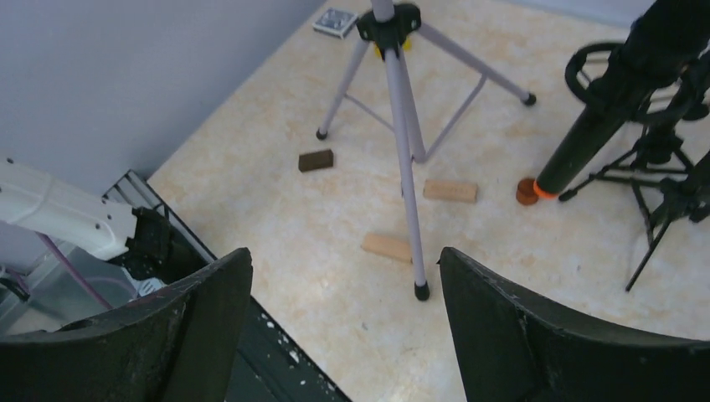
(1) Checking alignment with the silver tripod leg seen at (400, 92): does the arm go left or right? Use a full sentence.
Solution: Relative to my fingers, the silver tripod leg seen at (400, 92) is on my right.
